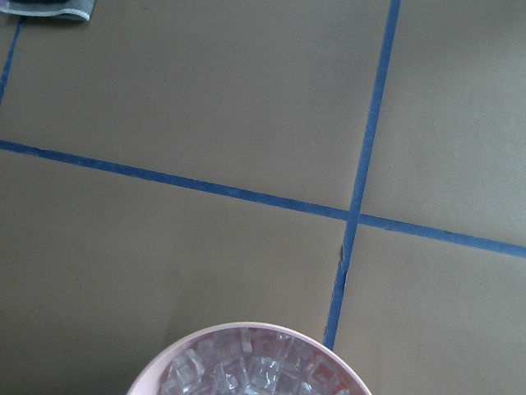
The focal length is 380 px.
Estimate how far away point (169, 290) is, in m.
0.379
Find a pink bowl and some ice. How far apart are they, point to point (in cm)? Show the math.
Pink bowl: pixel (146, 383), depth ≈ 28.9 cm
Ice: pixel (186, 368), depth ≈ 30.7 cm
Gap in the image plane ≈ 2.7 cm
Depth gap = 30.7 − 28.9 = 1.8 cm
Straight-line distance = √(gap in the image plane² + depth gap²) = √(2.7² + 1.8²) = 3.2 cm
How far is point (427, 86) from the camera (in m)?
0.379
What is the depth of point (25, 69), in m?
0.422
